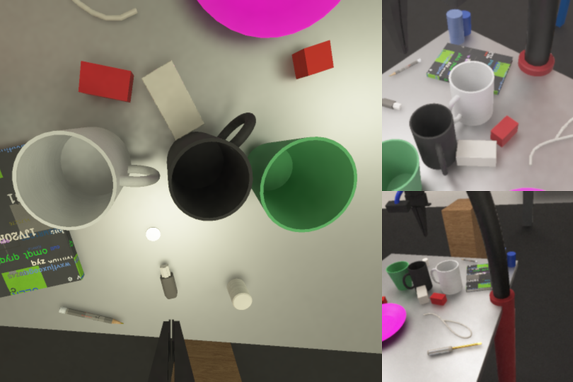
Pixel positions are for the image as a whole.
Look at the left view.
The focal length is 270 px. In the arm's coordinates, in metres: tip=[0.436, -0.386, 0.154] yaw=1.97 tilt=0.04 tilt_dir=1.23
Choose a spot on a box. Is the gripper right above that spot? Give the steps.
Box: at (172, 99)
Going straight down, the gripper lands at: (167, 214)
Gap right in the image: about 0.006 m
Gap up in the image: about 0.140 m
Image right, in the arm's axes = (cos(yaw), sin(yaw)) = (cos(1.97), sin(1.97)) = (-0.389, 0.921)
Image up, in the arm's axes = (-sin(yaw), cos(yaw)) = (-0.921, -0.389)
Move = gap right * image right + gap up * image up = 0.006 * (-0.389, 0.921) + 0.140 * (-0.921, -0.389) = (-0.131, -0.049) m
New position = tip + move = (0.436, -0.386) + (-0.131, -0.049) = (0.305, -0.435) m
Length of the move = sqrt((-0.131)^2 + (-0.049)^2) = 0.140 m
Lined up (within 0.02 m)? 0.140 >= 0.02, so no
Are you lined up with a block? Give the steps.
Block: at (106, 81)
Going straight down, the gripper lands at: (167, 214)
Gap right in the image: about -0.064 m
Gap up in the image: about 0.157 m
Image right, in the arm's axes = (cos(yaw), sin(yaw)) = (cos(1.97), sin(1.97)) = (-0.389, 0.921)
Image up, in the arm's axes = (-sin(yaw), cos(yaw)) = (-0.921, -0.389)
Move = gap right * image right + gap up * image up = -0.064 * (-0.389, 0.921) + 0.157 * (-0.921, -0.389) = (-0.120, -0.120) m
New position = tip + move = (0.436, -0.386) + (-0.120, -0.120) = (0.316, -0.506) m
Length of the move = sqrt((-0.120)^2 + (-0.120)^2) = 0.170 m
Lined up (within 0.02 m)? 0.170 >= 0.02, so no
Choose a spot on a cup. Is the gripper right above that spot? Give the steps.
Cup: at (304, 181)
Going straight down, the gripper lands at: (167, 214)
Gap right in the image: about 0.160 m
Gap up in the image: about 0.050 m
Image right, in the arm's axes = (cos(yaw), sin(yaw)) = (cos(1.97), sin(1.97)) = (-0.389, 0.921)
Image up, in the arm's axes = (-sin(yaw), cos(yaw)) = (-0.921, -0.389)
Move = gap right * image right + gap up * image up = 0.160 * (-0.389, 0.921) + 0.050 * (-0.921, -0.389) = (-0.108, 0.128) m
New position = tip + move = (0.436, -0.386) + (-0.108, 0.128) = (0.328, -0.258) m
Length of the move = sqrt((-0.108)^2 + 0.128^2) = 0.167 m
Lined up (within 0.02 m)? 0.167 >= 0.02, so no
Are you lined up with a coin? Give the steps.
Coin: at (153, 233)
Going straight down, the gripper lands at: (167, 214)
Gap right in the image: about -0.019 m
Gap up in the image: about -0.027 m
Image right, in the arm's axes = (cos(yaw), sin(yaw)) = (cos(1.97), sin(1.97)) = (-0.389, 0.921)
Image up, in the arm's axes = (-sin(yaw), cos(yaw)) = (-0.921, -0.389)
Move = gap right * image right + gap up * image up = -0.019 * (-0.389, 0.921) + (-0.027) * (-0.921, -0.389) = (0.032, -0.007) m
New position = tip + move = (0.436, -0.386) + (0.032, -0.007) = (0.468, -0.393) m
Length of the move = sqrt(0.032^2 + (-0.007)^2) = 0.033 m
Lined up (within 0.02 m)? 0.033 >= 0.02, so no
